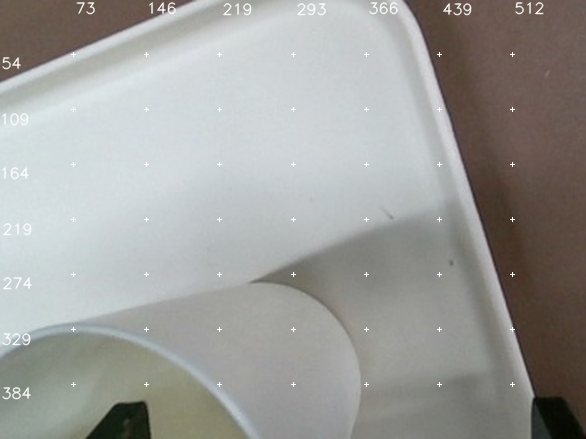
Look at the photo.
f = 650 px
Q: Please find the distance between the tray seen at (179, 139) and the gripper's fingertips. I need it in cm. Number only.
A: 9.7
